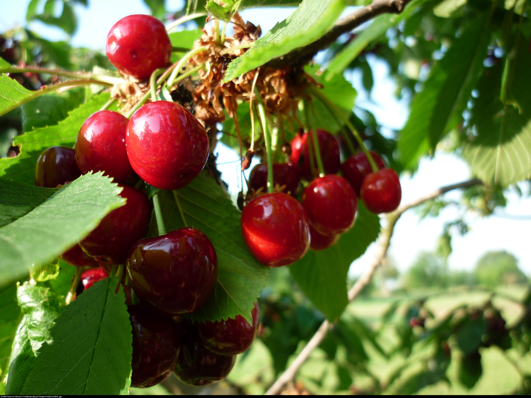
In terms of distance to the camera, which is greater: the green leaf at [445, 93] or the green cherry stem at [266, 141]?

the green leaf

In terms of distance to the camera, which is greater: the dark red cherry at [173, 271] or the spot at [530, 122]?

the spot at [530, 122]

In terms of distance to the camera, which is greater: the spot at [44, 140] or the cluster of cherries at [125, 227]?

the spot at [44, 140]

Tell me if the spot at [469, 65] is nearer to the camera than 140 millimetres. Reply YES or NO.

NO

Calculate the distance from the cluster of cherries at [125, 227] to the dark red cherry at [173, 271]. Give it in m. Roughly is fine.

0.02 metres

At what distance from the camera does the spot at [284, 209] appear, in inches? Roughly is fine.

5 inches

